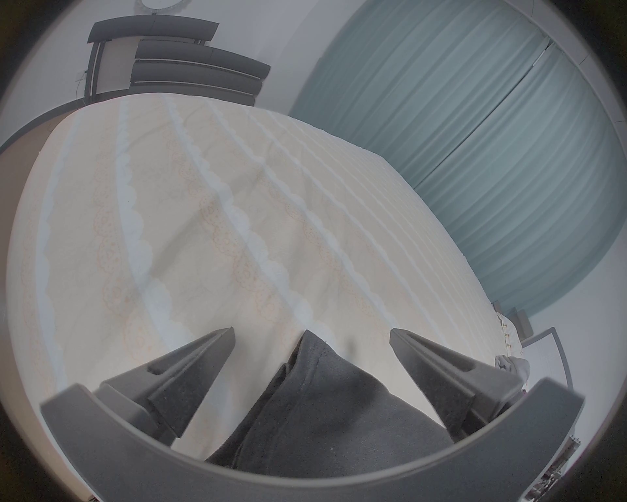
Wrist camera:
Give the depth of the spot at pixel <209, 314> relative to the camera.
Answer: ~87 mm
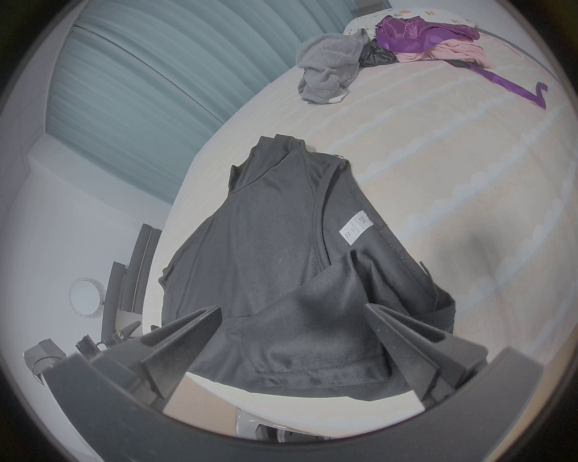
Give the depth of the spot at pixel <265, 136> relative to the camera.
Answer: ~374 mm
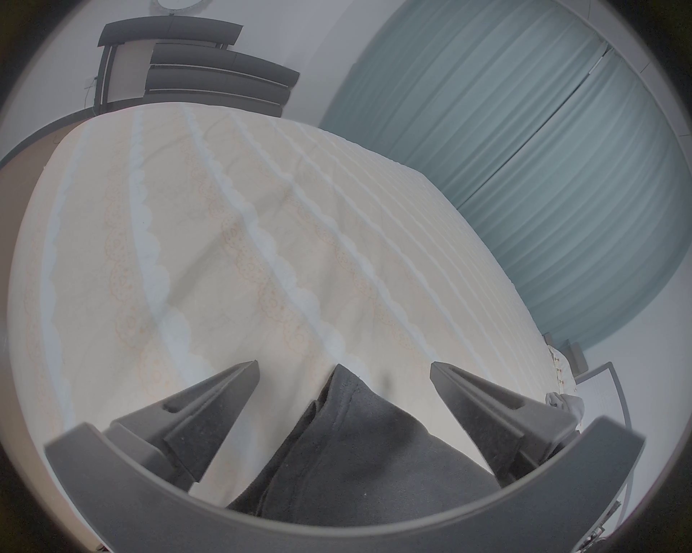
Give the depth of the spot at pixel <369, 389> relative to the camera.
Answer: ~108 mm
